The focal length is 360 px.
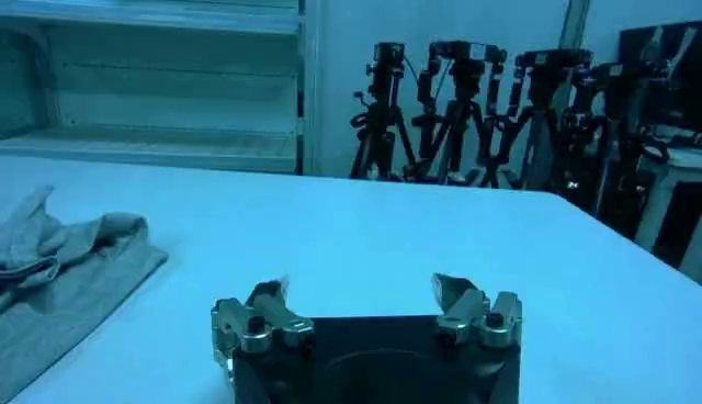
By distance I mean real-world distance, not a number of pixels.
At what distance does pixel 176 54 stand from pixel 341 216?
1044mm

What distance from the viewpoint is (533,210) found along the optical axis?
2.118 ft

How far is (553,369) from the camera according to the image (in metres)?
0.266

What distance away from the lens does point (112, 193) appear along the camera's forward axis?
59.9cm

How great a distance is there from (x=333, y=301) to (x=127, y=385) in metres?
0.174

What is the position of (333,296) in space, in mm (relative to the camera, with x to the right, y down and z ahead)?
(-21, 85, 352)

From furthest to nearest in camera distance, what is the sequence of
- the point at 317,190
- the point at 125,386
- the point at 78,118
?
the point at 78,118 > the point at 317,190 > the point at 125,386

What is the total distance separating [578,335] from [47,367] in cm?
40.5

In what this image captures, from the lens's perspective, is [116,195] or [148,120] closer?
[116,195]

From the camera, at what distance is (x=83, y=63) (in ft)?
3.986

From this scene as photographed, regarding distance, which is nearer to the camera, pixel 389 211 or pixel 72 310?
pixel 72 310

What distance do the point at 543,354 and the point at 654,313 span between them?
194 millimetres

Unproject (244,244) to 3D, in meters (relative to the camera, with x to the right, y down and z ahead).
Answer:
(-0.136, 0.043, 0.443)

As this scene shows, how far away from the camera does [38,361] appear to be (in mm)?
234

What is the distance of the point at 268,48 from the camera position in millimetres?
1242

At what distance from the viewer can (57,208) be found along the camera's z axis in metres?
0.536

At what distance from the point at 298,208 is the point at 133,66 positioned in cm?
105.5

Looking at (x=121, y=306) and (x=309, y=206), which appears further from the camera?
(x=309, y=206)

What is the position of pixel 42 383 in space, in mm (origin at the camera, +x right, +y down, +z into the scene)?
(-202, 112, 233)

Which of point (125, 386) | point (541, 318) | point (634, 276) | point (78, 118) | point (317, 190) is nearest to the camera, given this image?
point (125, 386)

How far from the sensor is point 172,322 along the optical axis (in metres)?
0.288

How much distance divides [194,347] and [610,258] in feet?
1.715

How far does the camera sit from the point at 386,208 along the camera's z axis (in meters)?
0.600
